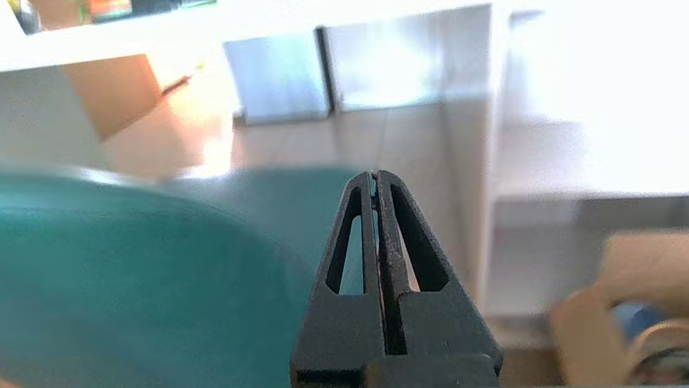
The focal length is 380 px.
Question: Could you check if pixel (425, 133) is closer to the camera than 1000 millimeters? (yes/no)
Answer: no

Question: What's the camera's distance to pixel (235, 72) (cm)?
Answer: about 242.3 centimeters

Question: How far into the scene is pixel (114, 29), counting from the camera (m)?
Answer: about 0.665 meters

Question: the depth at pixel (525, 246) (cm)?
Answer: about 105.6 centimeters

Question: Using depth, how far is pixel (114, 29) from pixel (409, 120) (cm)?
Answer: about 177.8 centimeters

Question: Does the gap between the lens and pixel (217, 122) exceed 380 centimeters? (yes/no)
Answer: no

